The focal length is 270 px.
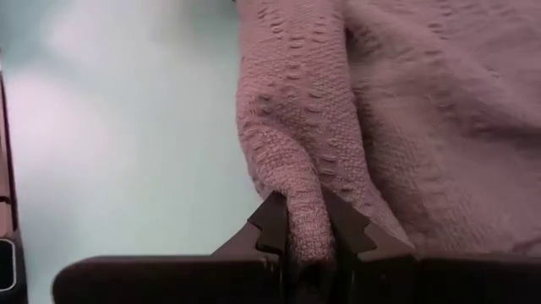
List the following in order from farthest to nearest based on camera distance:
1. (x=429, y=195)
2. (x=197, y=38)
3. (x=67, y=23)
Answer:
1. (x=67, y=23)
2. (x=197, y=38)
3. (x=429, y=195)

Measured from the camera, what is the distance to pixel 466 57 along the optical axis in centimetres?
14.2

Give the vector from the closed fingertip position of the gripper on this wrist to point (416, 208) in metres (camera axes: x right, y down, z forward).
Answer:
(0.055, 0.006, 0.013)

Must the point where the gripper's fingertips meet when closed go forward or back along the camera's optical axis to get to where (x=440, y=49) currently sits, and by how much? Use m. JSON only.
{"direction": "forward", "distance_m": 0.034}

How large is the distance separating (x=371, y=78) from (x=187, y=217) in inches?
5.59

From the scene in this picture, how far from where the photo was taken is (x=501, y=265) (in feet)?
0.112

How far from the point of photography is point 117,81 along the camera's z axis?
28.4 cm

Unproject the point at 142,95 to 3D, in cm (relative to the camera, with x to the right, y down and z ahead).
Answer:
(-12.1, -5.4, 25.7)

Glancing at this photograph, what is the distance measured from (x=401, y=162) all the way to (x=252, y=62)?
0.084 m

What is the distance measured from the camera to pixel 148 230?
190 millimetres

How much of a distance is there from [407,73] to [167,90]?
0.632ft

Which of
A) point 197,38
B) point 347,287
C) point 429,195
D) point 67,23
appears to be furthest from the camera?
point 67,23

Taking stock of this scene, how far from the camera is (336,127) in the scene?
0.354ft

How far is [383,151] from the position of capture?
13.6 centimetres

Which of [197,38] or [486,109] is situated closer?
[486,109]

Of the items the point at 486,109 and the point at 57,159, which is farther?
the point at 57,159

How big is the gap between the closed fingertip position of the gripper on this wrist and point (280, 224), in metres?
0.037

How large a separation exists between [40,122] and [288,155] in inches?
13.47

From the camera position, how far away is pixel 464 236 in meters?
0.113

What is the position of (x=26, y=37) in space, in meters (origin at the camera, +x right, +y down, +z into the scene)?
(-0.346, -0.164, 0.385)

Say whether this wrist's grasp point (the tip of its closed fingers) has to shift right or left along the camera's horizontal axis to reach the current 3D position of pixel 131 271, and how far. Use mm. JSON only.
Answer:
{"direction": "left", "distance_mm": 28}

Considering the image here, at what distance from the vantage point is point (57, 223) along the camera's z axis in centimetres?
23.1

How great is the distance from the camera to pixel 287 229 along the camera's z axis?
0.078 meters

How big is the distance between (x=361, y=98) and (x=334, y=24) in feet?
0.133

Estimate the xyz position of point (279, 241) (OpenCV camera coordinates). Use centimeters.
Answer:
(0.2, 2.1, 6.4)

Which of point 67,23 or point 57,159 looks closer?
point 57,159
